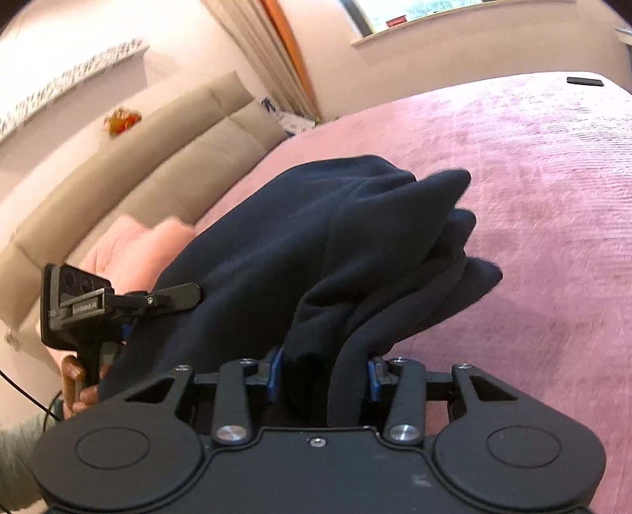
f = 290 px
Give the pixel coordinates of the pink fuzzy bed cover.
(533, 197)
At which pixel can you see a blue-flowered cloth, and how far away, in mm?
no blue-flowered cloth visible
